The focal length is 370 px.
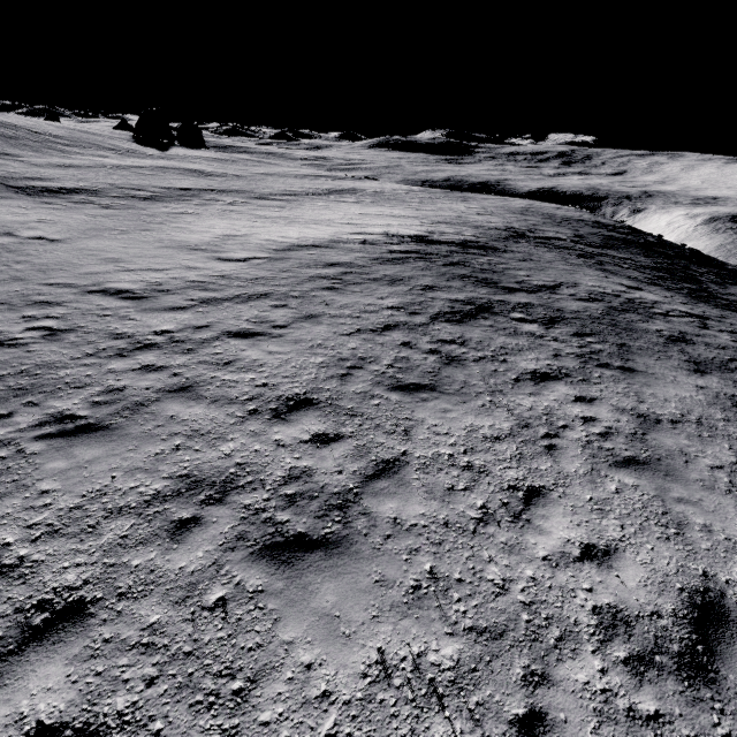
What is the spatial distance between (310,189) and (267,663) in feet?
128

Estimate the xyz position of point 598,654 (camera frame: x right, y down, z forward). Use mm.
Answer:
(2345, 2921, 3762)

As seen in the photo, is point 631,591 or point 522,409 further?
point 522,409

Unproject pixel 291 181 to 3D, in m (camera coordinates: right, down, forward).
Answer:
(-8.70, -21.26, 41.88)

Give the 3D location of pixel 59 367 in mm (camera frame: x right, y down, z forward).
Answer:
(-6100, -11, 7270)

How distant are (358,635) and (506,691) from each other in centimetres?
145

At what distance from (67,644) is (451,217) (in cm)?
2917

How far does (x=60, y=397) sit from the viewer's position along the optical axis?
256 inches

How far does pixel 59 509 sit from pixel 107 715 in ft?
8.48

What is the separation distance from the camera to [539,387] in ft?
27.3

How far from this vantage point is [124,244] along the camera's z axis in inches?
592

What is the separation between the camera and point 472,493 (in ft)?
17.8

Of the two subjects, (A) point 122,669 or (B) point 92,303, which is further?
(B) point 92,303

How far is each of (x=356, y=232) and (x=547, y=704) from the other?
66.2 ft

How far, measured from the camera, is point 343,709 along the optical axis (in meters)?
3.22

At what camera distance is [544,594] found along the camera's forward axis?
13.9 ft

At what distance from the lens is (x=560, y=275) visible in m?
17.5

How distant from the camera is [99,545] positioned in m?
4.28

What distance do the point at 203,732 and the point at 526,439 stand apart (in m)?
5.82

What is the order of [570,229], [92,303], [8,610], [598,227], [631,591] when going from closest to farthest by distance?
[8,610]
[631,591]
[92,303]
[570,229]
[598,227]

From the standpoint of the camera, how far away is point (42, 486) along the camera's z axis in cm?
491

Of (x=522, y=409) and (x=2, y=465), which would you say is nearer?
(x=2, y=465)

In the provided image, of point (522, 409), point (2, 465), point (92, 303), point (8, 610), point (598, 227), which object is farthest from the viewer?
point (598, 227)
